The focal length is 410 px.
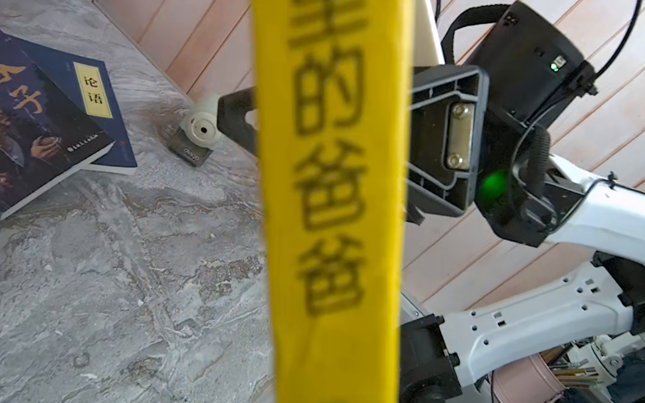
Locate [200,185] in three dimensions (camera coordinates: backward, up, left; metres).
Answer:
(-0.580, 0.023, 0.170)

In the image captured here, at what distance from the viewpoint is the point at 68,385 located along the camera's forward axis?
0.34 metres

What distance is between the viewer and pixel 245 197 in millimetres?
637

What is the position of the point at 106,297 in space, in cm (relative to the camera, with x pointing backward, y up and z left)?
(-39.8, -8.1, 20.0)

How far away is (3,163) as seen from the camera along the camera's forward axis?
380 mm

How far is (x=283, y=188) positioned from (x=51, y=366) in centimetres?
37.2

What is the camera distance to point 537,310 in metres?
0.47

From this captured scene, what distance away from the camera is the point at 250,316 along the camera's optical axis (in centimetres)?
50.6

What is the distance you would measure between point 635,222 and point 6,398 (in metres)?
0.51

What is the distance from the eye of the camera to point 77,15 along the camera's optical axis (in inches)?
24.15

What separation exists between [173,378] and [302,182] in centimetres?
40.3

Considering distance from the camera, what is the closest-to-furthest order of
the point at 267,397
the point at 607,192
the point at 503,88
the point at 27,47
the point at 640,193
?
the point at 503,88
the point at 607,192
the point at 640,193
the point at 267,397
the point at 27,47

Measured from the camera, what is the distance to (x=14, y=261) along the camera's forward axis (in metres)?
0.36

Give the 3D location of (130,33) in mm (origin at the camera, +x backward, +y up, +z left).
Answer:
(-738, 290, 349)

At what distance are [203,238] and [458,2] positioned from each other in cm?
51.1

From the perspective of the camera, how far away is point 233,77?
742 millimetres

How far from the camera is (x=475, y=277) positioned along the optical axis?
80.6cm

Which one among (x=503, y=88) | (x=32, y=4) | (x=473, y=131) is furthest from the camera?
(x=32, y=4)

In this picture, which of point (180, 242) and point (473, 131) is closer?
point (473, 131)

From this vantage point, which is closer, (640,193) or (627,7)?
(640,193)

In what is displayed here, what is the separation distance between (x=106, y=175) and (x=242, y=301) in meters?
0.21

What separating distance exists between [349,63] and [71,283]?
1.365ft

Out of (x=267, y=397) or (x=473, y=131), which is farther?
(x=267, y=397)
